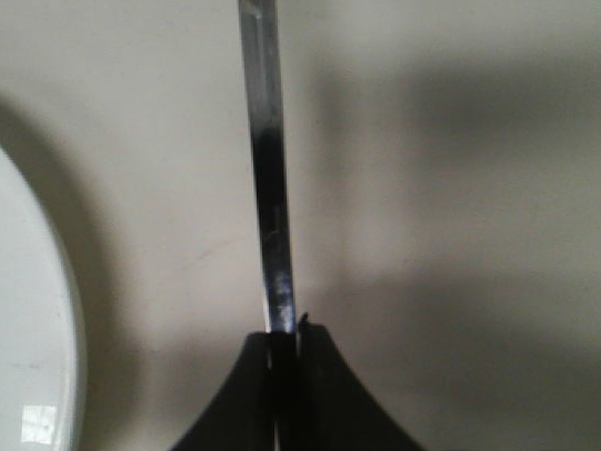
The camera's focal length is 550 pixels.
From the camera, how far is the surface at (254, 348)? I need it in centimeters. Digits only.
10
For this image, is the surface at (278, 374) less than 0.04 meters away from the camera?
no
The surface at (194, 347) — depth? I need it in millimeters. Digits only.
149
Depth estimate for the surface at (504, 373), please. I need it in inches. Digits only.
6
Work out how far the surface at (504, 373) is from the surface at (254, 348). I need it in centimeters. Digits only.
7
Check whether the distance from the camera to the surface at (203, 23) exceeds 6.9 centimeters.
yes
